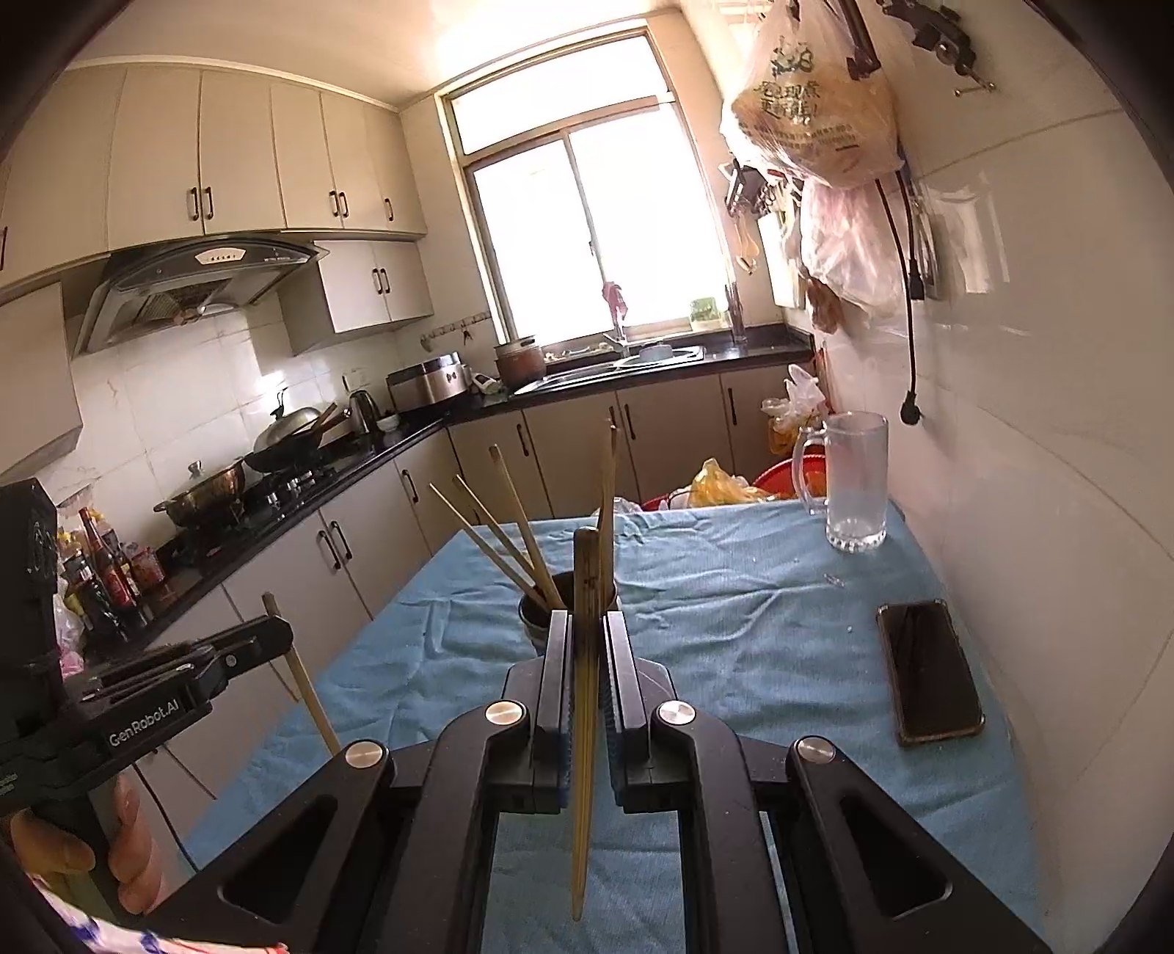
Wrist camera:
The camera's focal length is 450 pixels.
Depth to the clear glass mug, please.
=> Around 18.0in.
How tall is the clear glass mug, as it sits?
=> It stands 5.7in high.
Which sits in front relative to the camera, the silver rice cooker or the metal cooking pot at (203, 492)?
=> The metal cooking pot sits closer.
